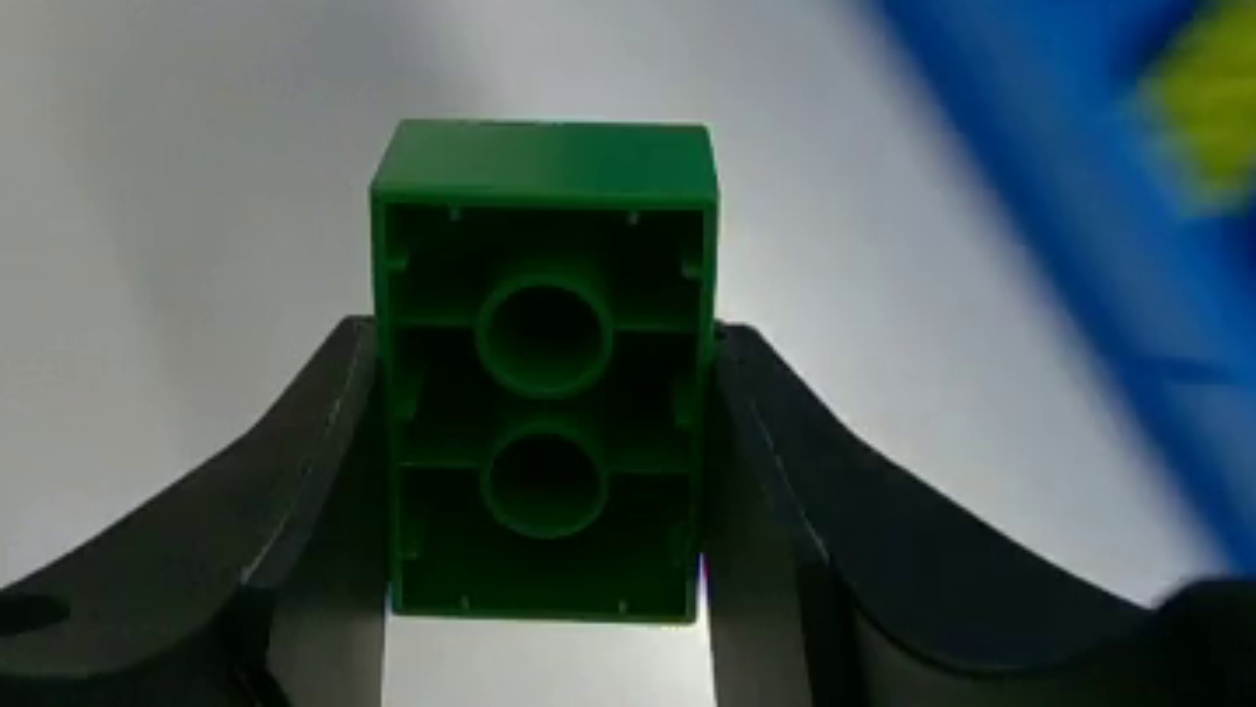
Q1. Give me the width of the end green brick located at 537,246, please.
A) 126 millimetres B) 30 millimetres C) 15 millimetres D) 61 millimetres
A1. B)

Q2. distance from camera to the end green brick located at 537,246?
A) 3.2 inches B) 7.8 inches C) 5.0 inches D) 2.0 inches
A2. C)

